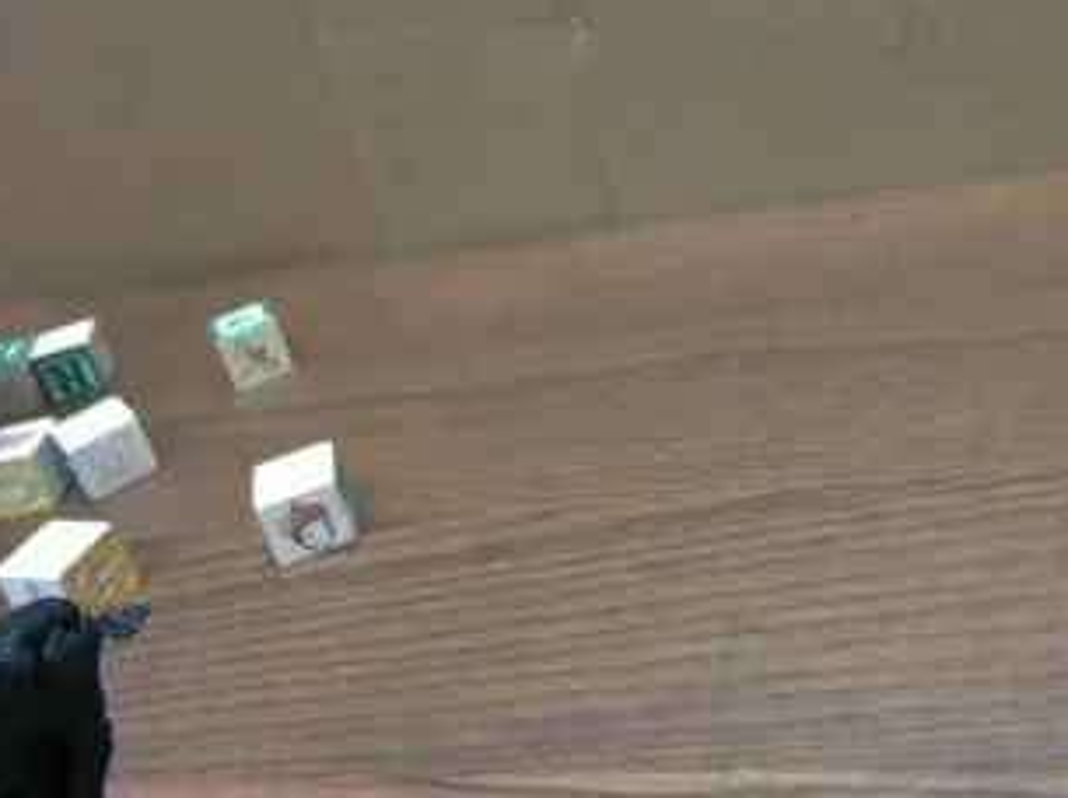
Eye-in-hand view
Depth of the cube at (302,488) from the viewer?
41.8 cm
Find the true width of the cube at (302,488).
3.5 cm
